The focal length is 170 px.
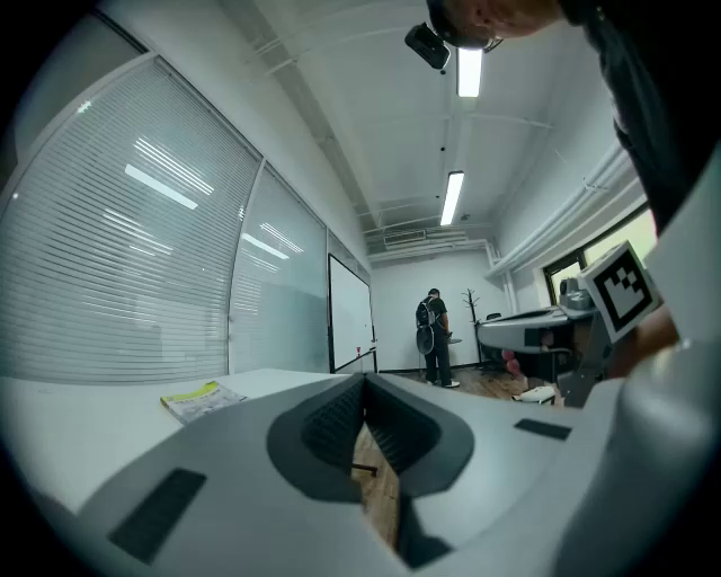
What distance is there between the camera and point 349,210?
2.987 metres

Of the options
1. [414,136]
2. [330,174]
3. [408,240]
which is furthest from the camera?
[408,240]

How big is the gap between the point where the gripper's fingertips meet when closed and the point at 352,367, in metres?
2.342

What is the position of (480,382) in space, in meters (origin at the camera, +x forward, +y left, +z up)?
(2.079, -1.824, -1.444)

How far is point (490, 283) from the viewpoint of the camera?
3.195 metres

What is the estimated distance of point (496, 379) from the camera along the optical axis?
80.28 inches

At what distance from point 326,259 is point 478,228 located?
3.682 meters

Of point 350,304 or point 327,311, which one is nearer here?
point 350,304

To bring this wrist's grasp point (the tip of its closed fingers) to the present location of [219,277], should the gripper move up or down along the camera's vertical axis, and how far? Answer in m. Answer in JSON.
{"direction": "up", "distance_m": 0.105}

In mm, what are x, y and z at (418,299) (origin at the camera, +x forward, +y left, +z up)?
(3615, -1267, -245)

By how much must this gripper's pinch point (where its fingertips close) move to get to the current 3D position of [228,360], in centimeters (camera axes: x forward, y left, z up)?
(56.3, 65.9, -30.1)

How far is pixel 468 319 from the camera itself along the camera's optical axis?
125.82 inches

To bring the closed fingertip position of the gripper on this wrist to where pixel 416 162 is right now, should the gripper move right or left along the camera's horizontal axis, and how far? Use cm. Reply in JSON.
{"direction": "right", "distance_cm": 86.0}

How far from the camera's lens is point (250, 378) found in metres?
0.652

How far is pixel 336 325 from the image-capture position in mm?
1220

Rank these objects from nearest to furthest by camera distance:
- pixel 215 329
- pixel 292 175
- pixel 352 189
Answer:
pixel 215 329, pixel 292 175, pixel 352 189

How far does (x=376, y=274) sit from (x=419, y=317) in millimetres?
1603

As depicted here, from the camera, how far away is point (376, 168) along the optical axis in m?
2.369

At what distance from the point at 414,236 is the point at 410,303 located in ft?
4.897

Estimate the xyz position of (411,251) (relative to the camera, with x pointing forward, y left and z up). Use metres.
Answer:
(3.579, -1.111, 0.792)

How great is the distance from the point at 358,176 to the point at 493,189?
2.537m

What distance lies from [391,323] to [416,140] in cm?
338.0

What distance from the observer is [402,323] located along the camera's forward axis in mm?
3588

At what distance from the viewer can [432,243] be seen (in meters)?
3.474

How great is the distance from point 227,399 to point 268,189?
1342mm

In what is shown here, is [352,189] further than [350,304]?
Yes

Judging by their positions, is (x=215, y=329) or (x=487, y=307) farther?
(x=487, y=307)
